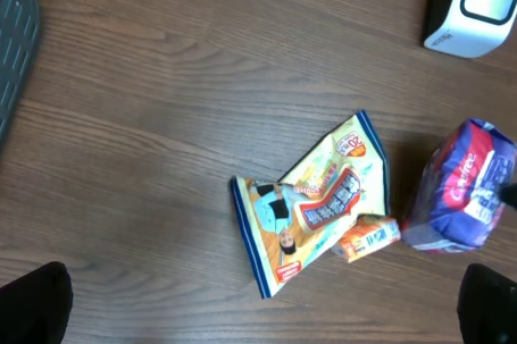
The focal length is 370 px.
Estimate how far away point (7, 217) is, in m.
0.410
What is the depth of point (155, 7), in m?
0.447
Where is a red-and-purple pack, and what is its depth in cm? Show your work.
Pixel: (453, 216)
Edge pixels: (437, 251), (490, 124)
Size in pixels = √((490 - 437)² + (251 - 124)²) = 138 px
True size ≈ 14.4 cm
Distance from the camera = focal length · true size / size in pixels = 370 · 14.4 / 138 = 38.6 cm
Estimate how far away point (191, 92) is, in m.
0.451
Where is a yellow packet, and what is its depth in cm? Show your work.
Pixel: (297, 211)
Edge pixels: (244, 241), (388, 165)
Size in pixels = √((388 - 244)² + (241 - 165)²) = 163 px
True size ≈ 19.8 cm
Distance from the camera = focal length · true size / size in pixels = 370 · 19.8 / 163 = 44.9 cm
